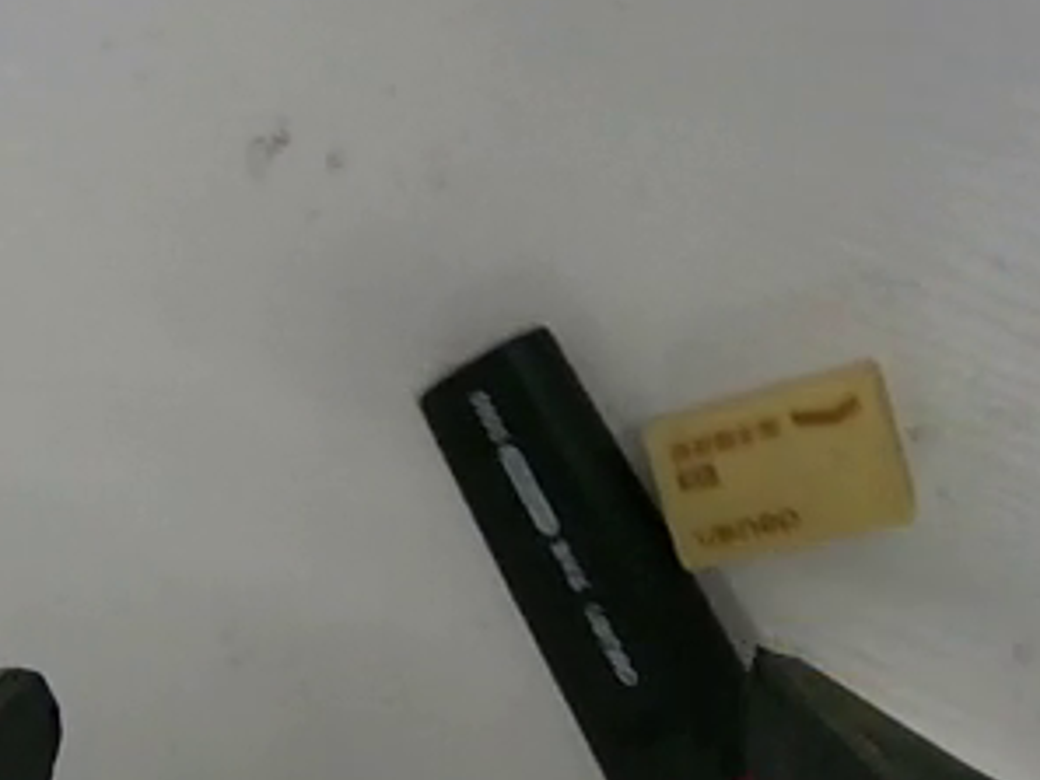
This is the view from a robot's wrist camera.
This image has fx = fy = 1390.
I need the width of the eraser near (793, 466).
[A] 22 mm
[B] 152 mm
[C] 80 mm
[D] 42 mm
[A] 22 mm

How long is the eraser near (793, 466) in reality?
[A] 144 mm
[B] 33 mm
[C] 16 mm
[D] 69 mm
[B] 33 mm

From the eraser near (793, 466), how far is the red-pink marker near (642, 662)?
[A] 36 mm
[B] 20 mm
[A] 36 mm

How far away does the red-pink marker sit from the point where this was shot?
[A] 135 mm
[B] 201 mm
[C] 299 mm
[B] 201 mm

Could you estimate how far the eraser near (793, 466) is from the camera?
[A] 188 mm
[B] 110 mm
[A] 188 mm

